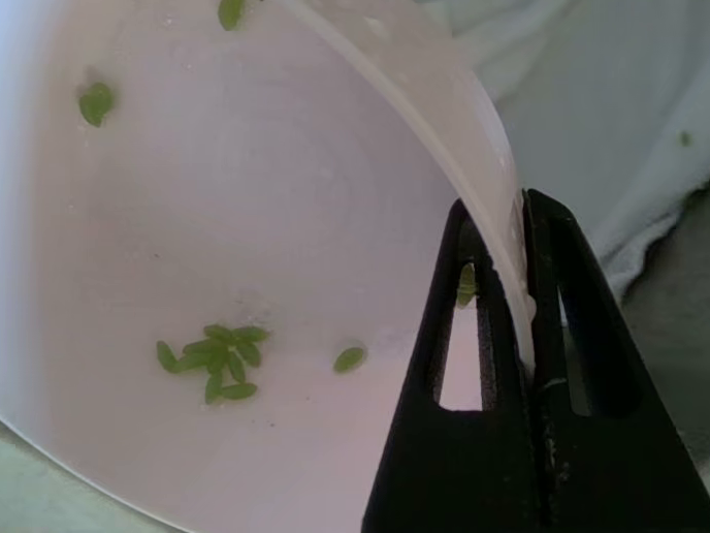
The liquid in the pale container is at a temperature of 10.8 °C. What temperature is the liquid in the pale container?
10.8 °C
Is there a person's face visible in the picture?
No, there isn't.
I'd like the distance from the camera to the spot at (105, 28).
approx. 16.7cm
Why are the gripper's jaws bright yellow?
The gripper's jaws are actually black, not bright yellow.
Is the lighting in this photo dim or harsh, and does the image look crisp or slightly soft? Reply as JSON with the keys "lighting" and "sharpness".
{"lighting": "dim", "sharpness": "slightly soft"}
